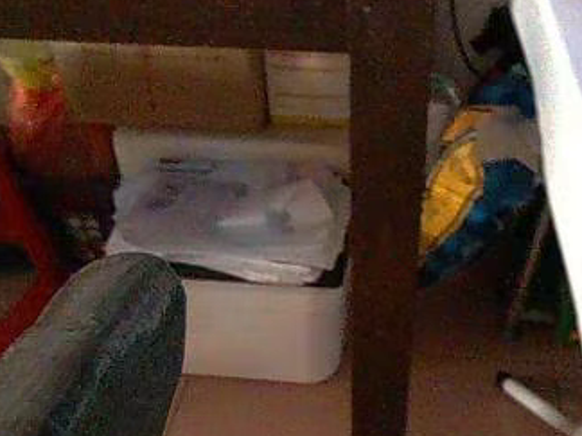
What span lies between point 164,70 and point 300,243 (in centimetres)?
34.7

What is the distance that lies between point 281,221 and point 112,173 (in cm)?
40.5

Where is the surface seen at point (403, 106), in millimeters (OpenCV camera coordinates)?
(87, -85, 563)

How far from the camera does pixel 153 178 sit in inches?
43.08

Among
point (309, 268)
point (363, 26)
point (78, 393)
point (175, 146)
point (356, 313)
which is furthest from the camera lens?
point (175, 146)

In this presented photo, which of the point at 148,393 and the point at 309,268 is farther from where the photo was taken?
the point at 309,268

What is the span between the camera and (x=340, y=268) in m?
0.975

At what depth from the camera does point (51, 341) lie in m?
0.077

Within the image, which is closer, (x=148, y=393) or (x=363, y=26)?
(x=148, y=393)

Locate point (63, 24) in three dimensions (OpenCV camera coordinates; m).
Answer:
(-0.168, -0.145, 0.582)

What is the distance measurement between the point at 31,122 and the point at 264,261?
510mm

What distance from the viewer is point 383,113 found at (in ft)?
1.868

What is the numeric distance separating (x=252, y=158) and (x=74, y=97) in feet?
0.957

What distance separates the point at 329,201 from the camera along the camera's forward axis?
3.406ft

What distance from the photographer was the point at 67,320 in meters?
0.081

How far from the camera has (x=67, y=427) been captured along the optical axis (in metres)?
0.067

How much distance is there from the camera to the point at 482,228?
947 millimetres

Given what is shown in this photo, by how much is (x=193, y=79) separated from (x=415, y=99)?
61.5cm

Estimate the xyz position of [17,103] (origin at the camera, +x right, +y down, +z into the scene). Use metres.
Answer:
(-0.432, -0.182, 1.238)

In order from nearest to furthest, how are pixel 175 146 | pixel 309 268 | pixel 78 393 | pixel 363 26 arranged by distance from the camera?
pixel 78 393
pixel 363 26
pixel 309 268
pixel 175 146

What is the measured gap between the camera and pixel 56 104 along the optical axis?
1222mm

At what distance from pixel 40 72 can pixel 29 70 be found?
0.016 metres

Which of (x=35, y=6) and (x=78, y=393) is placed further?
(x=35, y=6)
